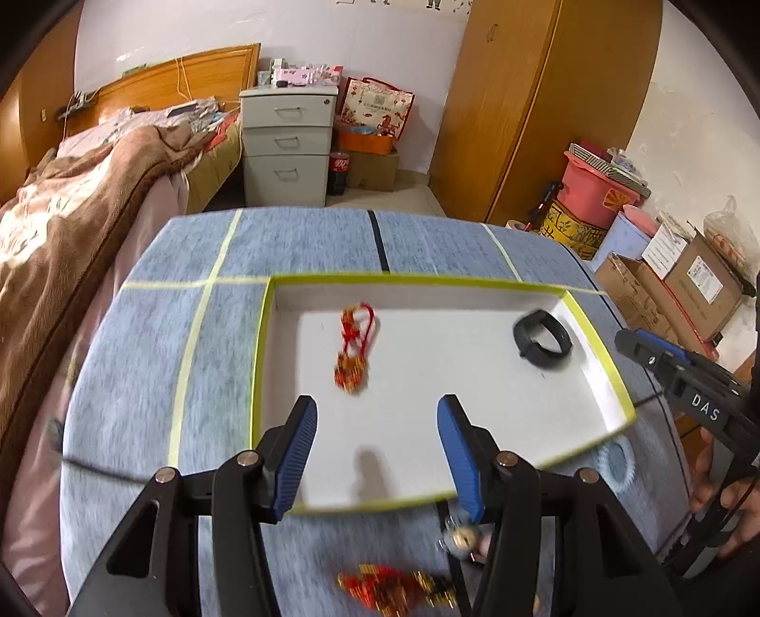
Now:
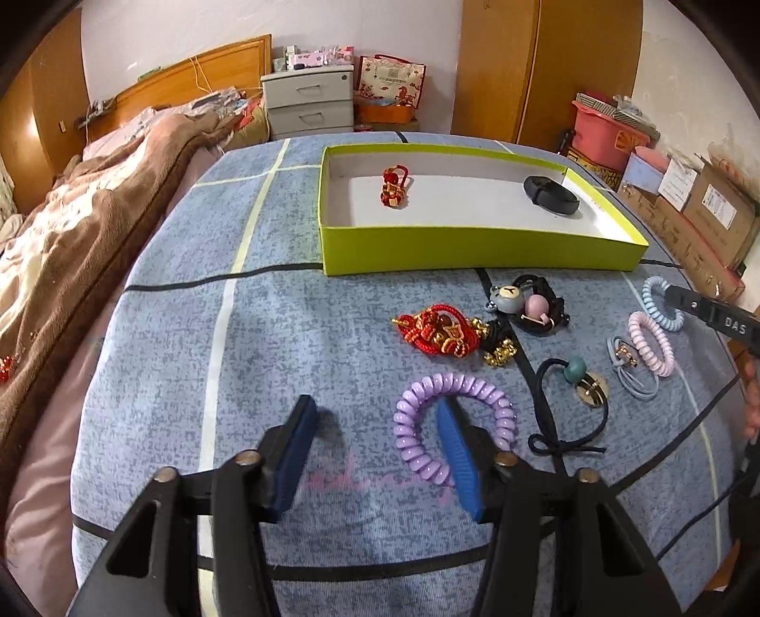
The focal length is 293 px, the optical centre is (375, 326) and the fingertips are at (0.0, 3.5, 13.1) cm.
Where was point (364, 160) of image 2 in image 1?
[319, 292]
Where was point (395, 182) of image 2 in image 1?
[356, 341]
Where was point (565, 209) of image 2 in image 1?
[555, 364]
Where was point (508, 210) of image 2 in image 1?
[490, 376]
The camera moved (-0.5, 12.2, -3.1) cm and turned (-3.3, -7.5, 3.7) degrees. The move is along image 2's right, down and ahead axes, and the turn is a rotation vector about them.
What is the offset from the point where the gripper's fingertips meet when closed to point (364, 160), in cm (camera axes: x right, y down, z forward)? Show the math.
Match in image 1: (319, 292)
Lens distortion: too large to triangulate
Depth ≈ 24.3 cm
Right of the camera ≈ -1.1 cm
Down from the camera ≈ -15.7 cm
Offset = (right, down, depth) − fingertips = (-1.1, -15.7, 24.3) − (0.0, 3.5, 13.1) = (-1.1, -19.2, 11.2) cm
Between the fingers? no
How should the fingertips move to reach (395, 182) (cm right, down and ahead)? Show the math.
Match in image 1: (356, 341)
Lens distortion: too large to triangulate
Depth ≈ 23.2 cm
Right of the camera ≈ 1.8 cm
Down from the camera ≈ -12.6 cm
Offset = (right, down, depth) − fingertips = (1.8, -12.6, 23.2) − (0.0, 3.5, 13.1) = (1.8, -16.1, 10.1) cm
Between the fingers? no
